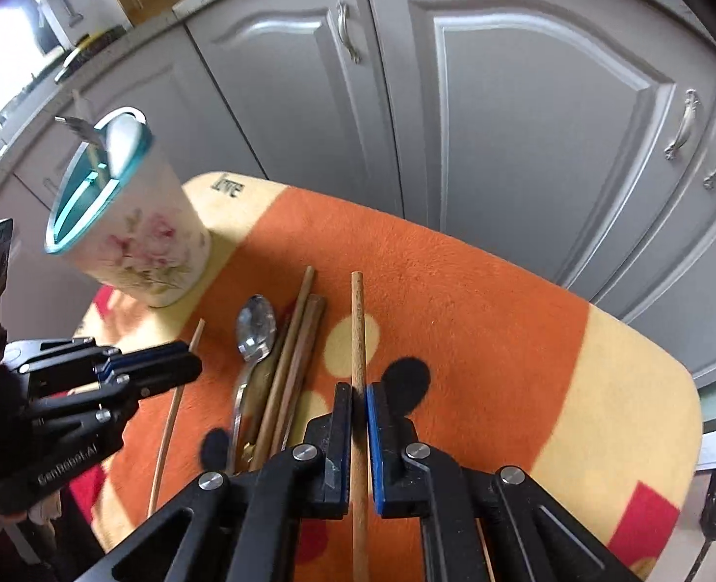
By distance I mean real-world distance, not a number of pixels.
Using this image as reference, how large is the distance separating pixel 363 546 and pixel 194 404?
0.149m

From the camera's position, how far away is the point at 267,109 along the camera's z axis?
570mm

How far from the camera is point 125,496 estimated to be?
14.9cm

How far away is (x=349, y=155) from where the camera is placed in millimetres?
586

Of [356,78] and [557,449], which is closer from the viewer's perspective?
[557,449]

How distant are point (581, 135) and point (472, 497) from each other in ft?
1.361

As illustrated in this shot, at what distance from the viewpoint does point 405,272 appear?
0.648 feet

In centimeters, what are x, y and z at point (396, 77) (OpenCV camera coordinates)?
(5.8, -31.9, 36.6)

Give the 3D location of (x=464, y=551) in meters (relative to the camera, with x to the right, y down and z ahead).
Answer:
(0.022, 0.050, 0.040)

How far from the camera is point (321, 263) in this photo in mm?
215

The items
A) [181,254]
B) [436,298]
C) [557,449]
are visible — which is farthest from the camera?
[181,254]

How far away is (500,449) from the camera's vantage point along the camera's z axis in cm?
13.4

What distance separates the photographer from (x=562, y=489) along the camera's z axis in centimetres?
11.3

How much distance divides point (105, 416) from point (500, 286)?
0.737ft

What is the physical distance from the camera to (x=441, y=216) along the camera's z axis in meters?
0.590

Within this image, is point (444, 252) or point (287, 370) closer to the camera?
point (287, 370)

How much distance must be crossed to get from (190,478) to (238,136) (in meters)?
0.798
